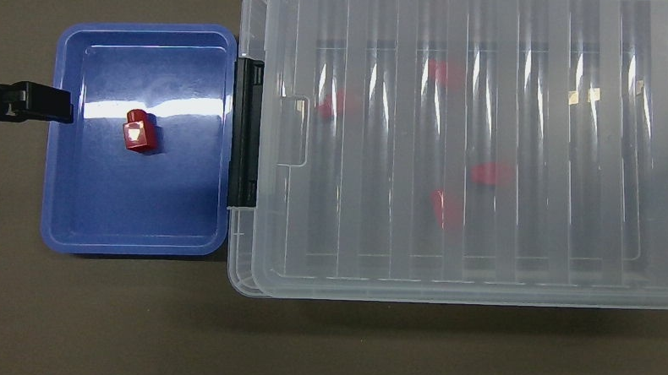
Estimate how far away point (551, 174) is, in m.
0.68
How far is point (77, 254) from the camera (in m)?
0.83
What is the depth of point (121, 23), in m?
0.86
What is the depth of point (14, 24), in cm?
88.2
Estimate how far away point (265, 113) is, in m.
0.69
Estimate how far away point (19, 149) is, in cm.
85.6
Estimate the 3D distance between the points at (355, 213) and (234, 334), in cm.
31.6
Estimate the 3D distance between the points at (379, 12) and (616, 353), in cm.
57.4
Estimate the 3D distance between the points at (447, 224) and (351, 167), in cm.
13.1
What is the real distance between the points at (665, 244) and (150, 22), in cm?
77.8
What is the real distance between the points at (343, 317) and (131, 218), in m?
0.34
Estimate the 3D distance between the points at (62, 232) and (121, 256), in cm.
8.9
